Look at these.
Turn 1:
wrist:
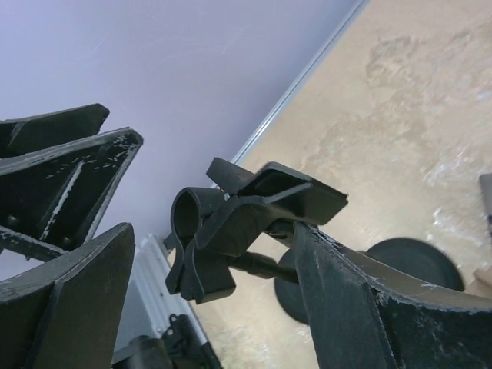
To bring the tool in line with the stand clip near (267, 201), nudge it right.
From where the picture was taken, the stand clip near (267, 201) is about 144 millimeters away.
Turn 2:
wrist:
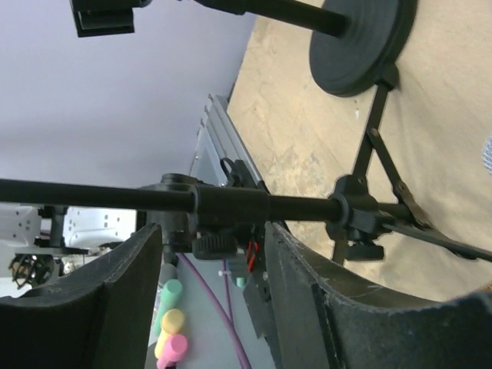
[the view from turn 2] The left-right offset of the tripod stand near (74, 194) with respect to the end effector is 63 millimeters left.
